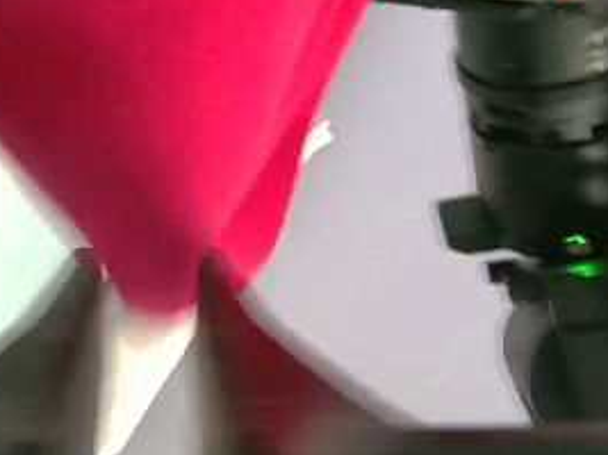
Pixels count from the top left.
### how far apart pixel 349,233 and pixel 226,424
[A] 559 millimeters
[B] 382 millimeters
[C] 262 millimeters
A

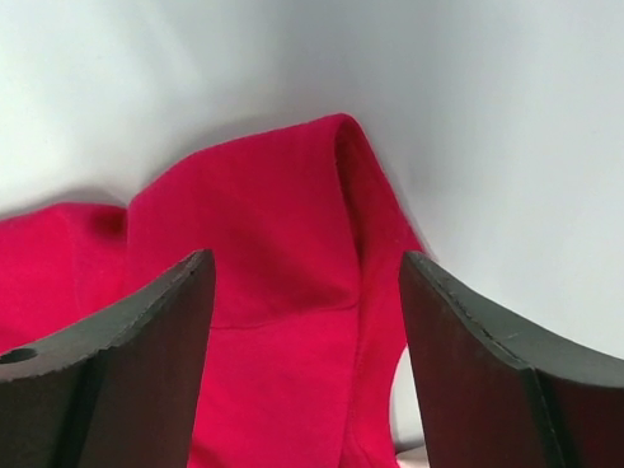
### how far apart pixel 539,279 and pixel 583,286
16 millimeters

